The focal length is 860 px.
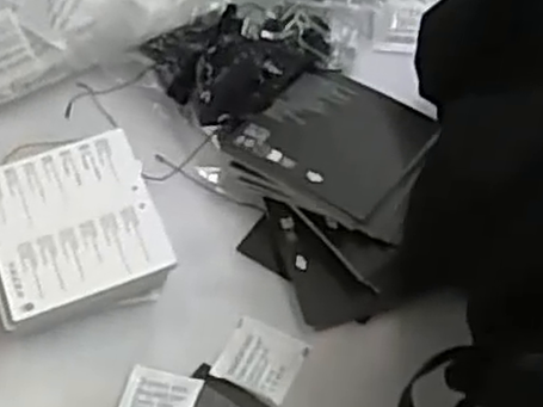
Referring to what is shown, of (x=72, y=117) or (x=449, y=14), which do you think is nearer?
(x=449, y=14)

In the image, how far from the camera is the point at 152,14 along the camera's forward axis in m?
0.56

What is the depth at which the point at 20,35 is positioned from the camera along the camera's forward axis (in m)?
0.54

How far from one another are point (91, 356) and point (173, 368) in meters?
0.05

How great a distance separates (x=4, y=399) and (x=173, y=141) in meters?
0.19

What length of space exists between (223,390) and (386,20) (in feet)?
0.93

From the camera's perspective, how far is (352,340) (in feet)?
1.56

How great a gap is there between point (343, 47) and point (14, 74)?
210 mm

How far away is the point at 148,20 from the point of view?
0.56m

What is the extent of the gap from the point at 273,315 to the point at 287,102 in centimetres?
13.8

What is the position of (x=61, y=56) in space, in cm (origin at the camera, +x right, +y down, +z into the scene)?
(-13.1, -9.2, 55.0)

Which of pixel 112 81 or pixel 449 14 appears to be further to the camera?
pixel 112 81

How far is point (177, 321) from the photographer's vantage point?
1.586 ft

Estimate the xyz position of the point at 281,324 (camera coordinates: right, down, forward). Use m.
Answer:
(0.005, 0.068, 0.481)

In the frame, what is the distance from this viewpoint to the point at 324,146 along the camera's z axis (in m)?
0.51

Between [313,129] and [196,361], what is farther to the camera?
[313,129]

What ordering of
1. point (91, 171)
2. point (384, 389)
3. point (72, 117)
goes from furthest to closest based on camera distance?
point (72, 117) > point (91, 171) > point (384, 389)

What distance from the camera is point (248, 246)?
1.681ft

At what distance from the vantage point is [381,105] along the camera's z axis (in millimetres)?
530

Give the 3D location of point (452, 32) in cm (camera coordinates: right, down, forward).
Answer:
(10.7, -10.1, 50.8)

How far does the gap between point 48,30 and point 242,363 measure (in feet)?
0.79

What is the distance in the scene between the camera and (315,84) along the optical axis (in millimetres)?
551

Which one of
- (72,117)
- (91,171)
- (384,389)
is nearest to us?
(384,389)
